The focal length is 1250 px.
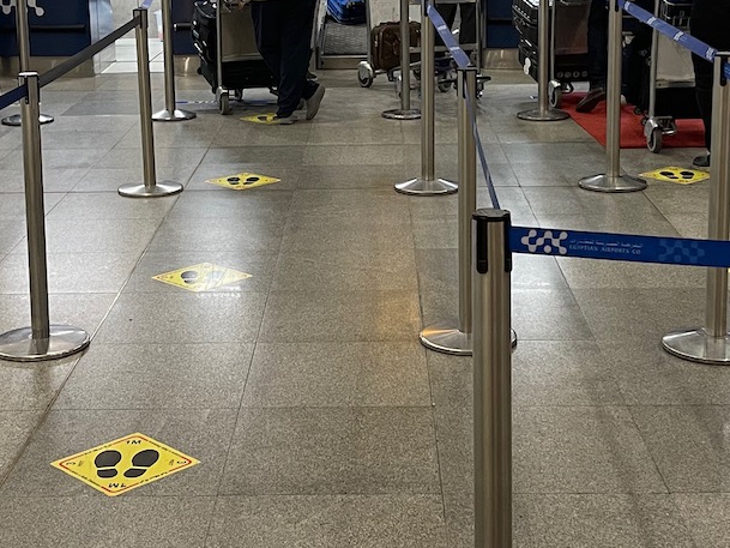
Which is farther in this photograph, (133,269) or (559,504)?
(133,269)

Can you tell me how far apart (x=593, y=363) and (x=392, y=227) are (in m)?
2.00

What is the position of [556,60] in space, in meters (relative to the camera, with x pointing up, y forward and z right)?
(1.62, 9.41, 1.46)

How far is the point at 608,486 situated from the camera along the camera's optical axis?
3488mm

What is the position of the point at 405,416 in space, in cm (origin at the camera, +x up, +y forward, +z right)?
(-44, 398, 13)

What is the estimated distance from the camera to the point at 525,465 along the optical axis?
11.8 feet

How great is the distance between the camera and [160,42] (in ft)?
45.9

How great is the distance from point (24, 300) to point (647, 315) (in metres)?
2.52

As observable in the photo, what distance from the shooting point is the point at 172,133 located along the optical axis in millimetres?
8851

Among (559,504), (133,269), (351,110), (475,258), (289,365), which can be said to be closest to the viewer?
(475,258)

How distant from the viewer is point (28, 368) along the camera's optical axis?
4447mm

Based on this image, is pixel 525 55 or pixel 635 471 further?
pixel 525 55

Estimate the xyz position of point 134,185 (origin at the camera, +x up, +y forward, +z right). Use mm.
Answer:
(515, 7182, -1330)

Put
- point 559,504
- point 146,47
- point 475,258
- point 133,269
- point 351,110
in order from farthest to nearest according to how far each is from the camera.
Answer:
1. point 351,110
2. point 146,47
3. point 133,269
4. point 559,504
5. point 475,258

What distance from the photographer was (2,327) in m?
4.86

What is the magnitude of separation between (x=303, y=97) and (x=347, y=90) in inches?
52.6

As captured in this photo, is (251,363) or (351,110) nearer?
(251,363)

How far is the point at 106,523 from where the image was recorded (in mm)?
3327

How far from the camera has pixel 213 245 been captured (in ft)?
19.5

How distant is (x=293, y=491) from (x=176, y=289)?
6.46 feet

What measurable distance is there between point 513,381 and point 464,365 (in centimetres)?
27

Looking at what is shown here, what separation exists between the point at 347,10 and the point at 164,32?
298cm

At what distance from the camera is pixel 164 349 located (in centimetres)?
459
